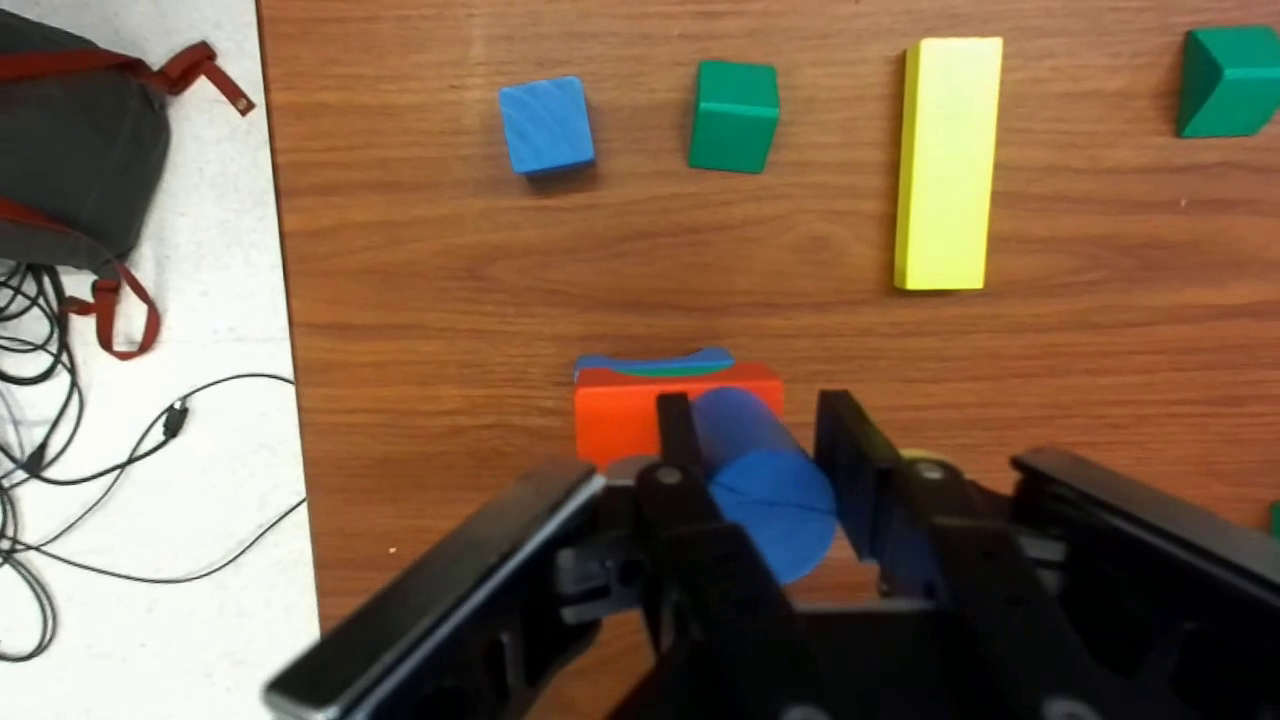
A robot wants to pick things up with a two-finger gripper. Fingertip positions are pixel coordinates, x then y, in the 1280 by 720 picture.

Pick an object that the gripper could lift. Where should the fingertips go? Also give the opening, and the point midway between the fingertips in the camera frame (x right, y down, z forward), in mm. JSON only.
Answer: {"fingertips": [[662, 112], [801, 119]], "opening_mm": 52, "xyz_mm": [34, -91, 270]}

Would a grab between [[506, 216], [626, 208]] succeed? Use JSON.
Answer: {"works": false, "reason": "slips"}

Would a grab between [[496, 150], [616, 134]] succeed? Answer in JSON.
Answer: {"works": true}

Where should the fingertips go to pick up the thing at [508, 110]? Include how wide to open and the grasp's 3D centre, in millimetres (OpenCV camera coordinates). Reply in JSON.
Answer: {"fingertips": [[486, 144], [622, 122]], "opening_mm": 51, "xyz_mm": [-32, -84, 269]}

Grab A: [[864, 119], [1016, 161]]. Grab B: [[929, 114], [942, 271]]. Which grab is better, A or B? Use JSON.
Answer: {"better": "A", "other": "too_narrow"}

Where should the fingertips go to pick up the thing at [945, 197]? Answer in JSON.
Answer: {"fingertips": [[868, 169], [1008, 169]]}

